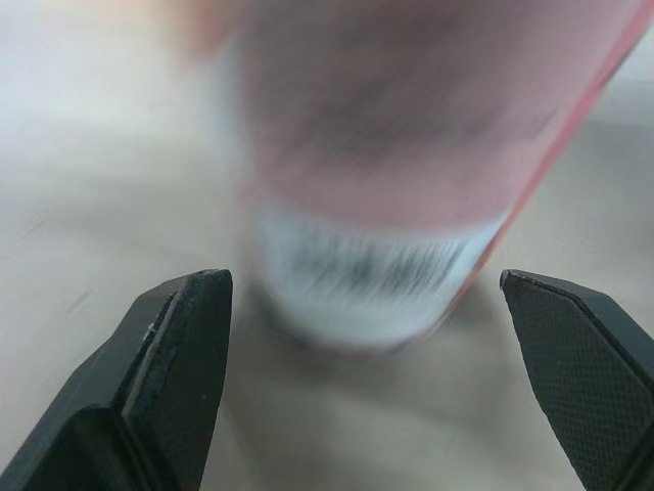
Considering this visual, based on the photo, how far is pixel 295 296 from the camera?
0.275 feet

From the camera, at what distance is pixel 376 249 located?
0.077 meters

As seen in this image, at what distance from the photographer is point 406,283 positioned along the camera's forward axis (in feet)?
0.269

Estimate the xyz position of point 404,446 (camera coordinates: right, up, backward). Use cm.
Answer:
(1.6, -4.2, -8.3)

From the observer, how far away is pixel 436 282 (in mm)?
83

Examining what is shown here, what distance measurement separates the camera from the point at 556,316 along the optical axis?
78 millimetres

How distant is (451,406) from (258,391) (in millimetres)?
42

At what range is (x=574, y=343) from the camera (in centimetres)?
7.2

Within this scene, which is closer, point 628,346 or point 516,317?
point 628,346

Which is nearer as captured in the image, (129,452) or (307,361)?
(129,452)

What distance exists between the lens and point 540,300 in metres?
0.083

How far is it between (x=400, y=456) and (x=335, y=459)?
0.044 feet

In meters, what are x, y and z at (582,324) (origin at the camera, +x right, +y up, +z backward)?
(0.045, -0.014, -0.071)

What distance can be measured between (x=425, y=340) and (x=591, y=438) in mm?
34

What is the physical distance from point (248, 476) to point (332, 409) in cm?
2.1

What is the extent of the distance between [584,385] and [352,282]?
0.045 meters

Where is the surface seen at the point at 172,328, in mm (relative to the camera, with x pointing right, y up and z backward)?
(-26, -14, -66)

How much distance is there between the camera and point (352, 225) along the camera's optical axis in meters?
0.075

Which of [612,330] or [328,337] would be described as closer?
[612,330]

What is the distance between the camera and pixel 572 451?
0.070 meters
